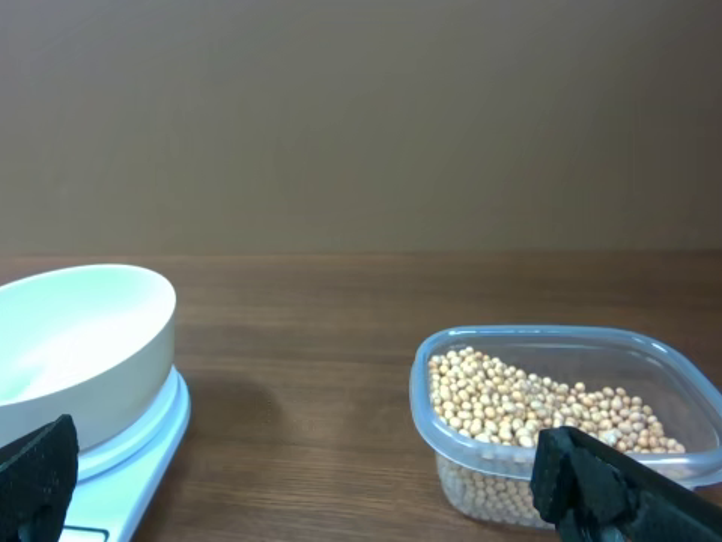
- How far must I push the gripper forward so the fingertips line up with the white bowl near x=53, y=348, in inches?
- ~10.0 inches
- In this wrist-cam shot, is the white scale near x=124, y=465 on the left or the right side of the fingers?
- Left
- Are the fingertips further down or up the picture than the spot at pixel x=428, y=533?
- Up
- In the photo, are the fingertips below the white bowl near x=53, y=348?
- Yes
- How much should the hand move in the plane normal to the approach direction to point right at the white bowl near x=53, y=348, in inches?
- 8.3 inches to the left and 5.7 inches down
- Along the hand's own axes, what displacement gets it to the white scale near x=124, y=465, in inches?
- 4.8 inches to the left, 6.6 inches down and 6.1 inches forward
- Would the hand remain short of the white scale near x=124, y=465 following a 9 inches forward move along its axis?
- No
